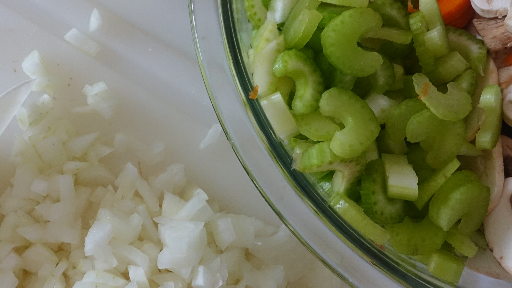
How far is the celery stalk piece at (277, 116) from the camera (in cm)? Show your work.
Edge pixels: (268, 95), (290, 137)
Actual span ≈ 2.1 cm
Apparent span = √((290 - 268)² + (137 - 95)²) = 47 px
Focal length ≈ 930 px
Distance = focal length · actual span / apparent span = 930 · 2.1 / 47 = 41.6 cm
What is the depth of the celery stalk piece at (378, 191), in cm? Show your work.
Edge pixels: (367, 162), (400, 222)
Actual span ≈ 3.0 cm
Apparent span = √((400 - 367)² + (222 - 162)²) = 68 px
Distance = focal length · actual span / apparent span = 930 · 3.0 / 68 = 41.0 cm
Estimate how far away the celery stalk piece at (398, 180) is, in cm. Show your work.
Edge pixels: (398, 154), (404, 199)
Actual span ≈ 2.0 cm
Apparent span = √((404 - 398)² + (199 - 154)²) = 45 px
Distance = focal length · actual span / apparent span = 930 · 2.0 / 45 = 41.3 cm
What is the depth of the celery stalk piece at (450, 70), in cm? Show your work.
Edge pixels: (429, 80), (462, 56)
Actual span ≈ 1.8 cm
Apparent span = √((462 - 429)² + (80 - 56)²) = 41 px
Distance = focal length · actual span / apparent span = 930 · 1.8 / 41 = 40.8 cm
